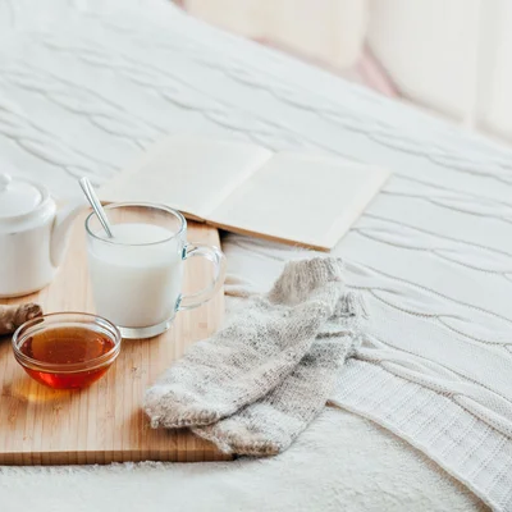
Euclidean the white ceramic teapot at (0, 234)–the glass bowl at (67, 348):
0.14 metres
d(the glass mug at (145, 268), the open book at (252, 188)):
0.35 metres
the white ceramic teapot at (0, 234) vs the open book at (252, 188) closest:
The white ceramic teapot
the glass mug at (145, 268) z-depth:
1.35 metres
